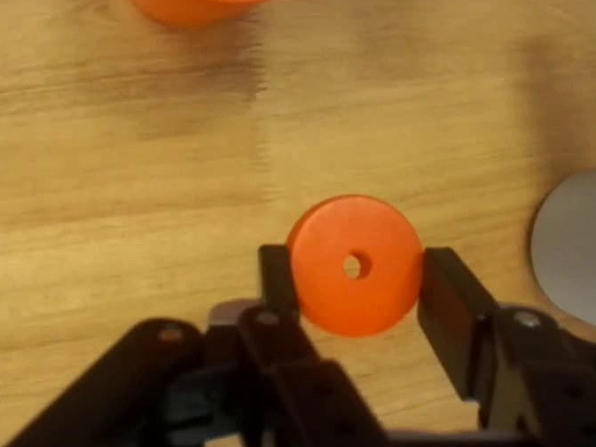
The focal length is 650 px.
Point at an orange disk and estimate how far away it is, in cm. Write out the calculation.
Location: (351, 226)
Endpoints: (347, 196), (368, 336)
Apparent size = sqrt((368 - 347)^2 + (336 - 196)^2) = 142 px
True size ≈ 3.6 cm
Distance from the camera = focal length * true size / apparent size = 650 * 3.6 / 142 = 16.5 cm
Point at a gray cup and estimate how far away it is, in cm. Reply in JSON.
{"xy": [584, 207], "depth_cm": 29.0}
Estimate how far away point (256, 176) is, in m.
0.286
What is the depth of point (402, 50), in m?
0.301
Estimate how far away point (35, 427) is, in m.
0.095
